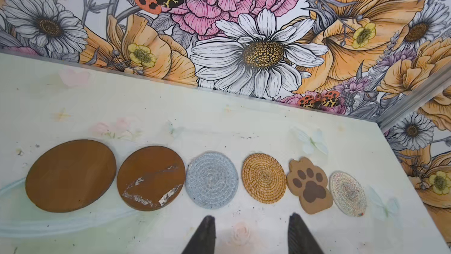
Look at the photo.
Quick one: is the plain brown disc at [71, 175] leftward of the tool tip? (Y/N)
Y

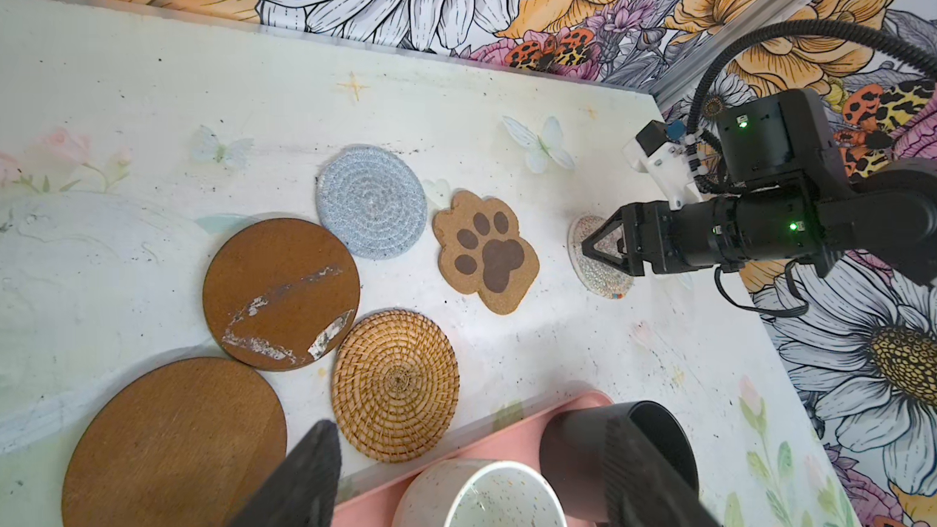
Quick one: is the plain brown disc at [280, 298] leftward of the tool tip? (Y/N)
Y

